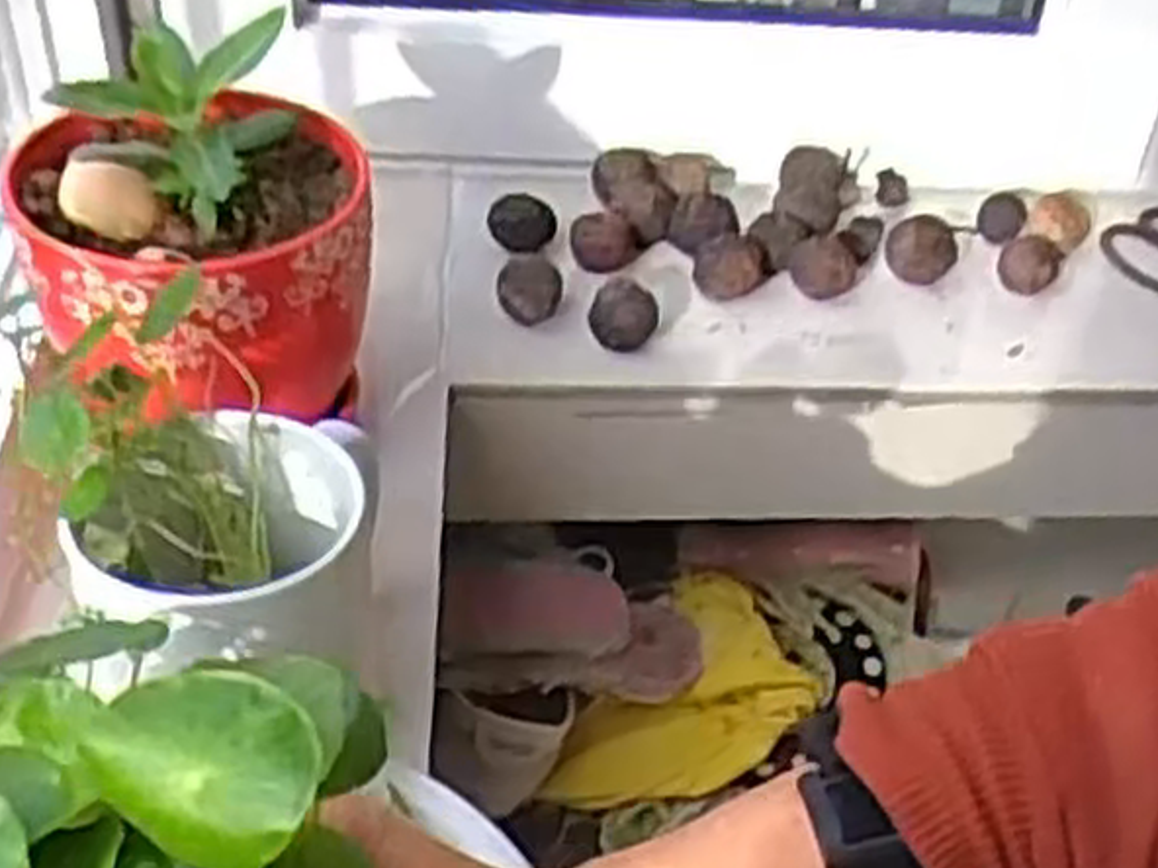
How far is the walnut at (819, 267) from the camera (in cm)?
83.7
